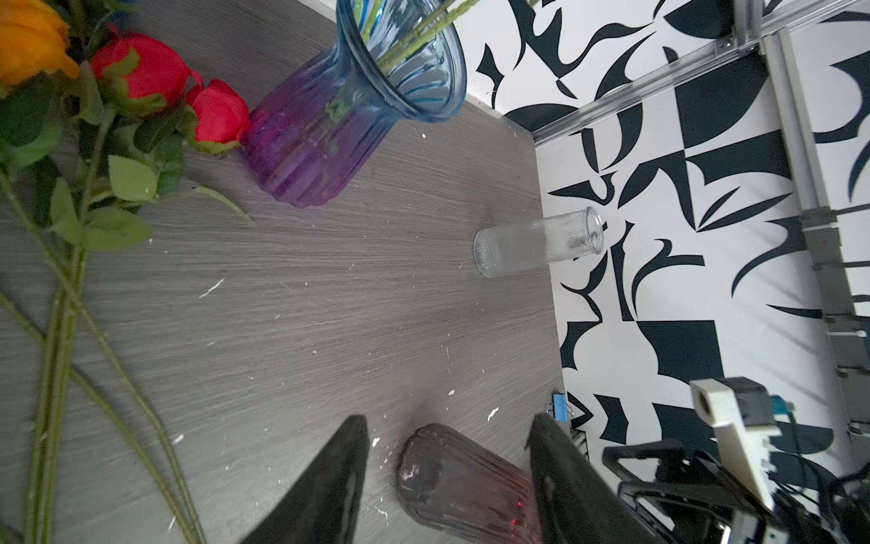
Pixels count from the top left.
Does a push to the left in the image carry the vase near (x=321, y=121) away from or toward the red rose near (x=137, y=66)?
toward

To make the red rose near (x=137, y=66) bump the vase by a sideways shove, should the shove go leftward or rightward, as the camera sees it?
rightward

